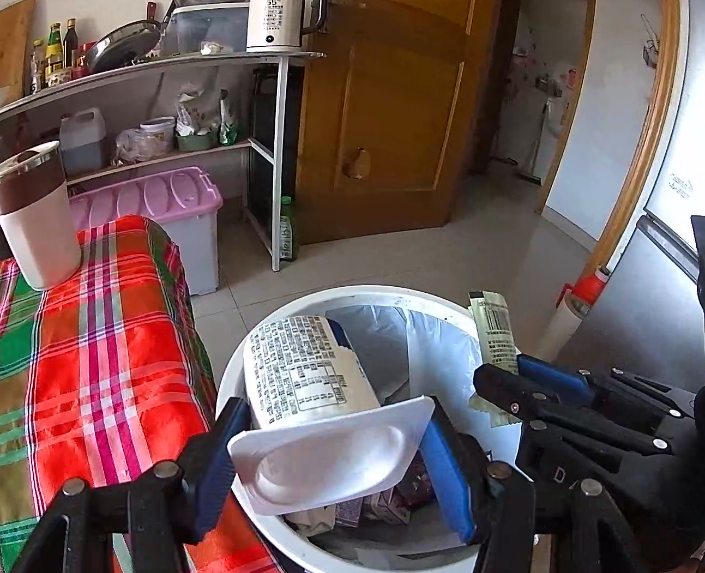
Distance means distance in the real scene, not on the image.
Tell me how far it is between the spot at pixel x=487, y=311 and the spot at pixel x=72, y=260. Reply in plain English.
Between the spot at pixel x=487, y=311 and the spot at pixel x=72, y=260, the distance is 36.5 cm.
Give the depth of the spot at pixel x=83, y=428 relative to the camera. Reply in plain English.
The distance from the camera to the spot at pixel x=83, y=428 is 14.5 cm.
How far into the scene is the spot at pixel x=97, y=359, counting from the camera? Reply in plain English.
The distance from the camera to the spot at pixel x=97, y=359 is 18.8 cm.
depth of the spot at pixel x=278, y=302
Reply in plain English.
The range from the camera to the spot at pixel x=278, y=302 is 101.0 cm.
